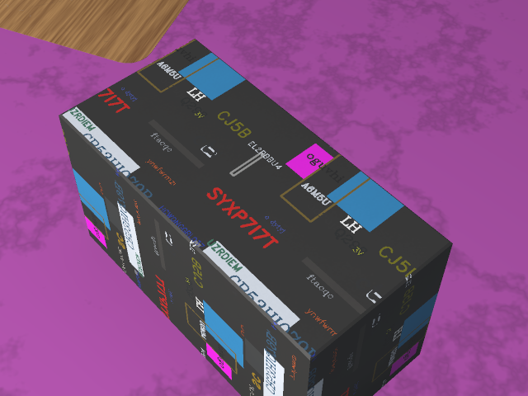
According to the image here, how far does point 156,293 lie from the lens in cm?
32.1

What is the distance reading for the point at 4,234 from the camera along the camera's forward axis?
352mm

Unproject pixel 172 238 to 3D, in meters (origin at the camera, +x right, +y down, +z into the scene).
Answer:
(-0.029, 0.013, 0.274)

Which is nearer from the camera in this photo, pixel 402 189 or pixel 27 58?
pixel 402 189

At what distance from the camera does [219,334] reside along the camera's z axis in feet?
0.948

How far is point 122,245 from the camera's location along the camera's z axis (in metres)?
0.321

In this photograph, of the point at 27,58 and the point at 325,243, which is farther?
the point at 27,58

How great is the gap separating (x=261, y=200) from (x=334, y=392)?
6.5 centimetres

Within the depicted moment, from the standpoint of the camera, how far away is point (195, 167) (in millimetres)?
281

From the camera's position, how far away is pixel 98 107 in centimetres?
29.8

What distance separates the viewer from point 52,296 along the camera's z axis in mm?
334

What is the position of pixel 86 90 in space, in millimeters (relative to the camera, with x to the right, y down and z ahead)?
(-83, -50, 404)

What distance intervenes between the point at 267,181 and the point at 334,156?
0.024m

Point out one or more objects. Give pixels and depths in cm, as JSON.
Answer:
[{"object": "box", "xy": [252, 230], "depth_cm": 26.5}]

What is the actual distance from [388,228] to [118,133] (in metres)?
0.096

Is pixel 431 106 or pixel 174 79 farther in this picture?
pixel 431 106

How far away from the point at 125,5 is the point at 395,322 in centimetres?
24.6

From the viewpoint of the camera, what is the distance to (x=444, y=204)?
0.363 meters
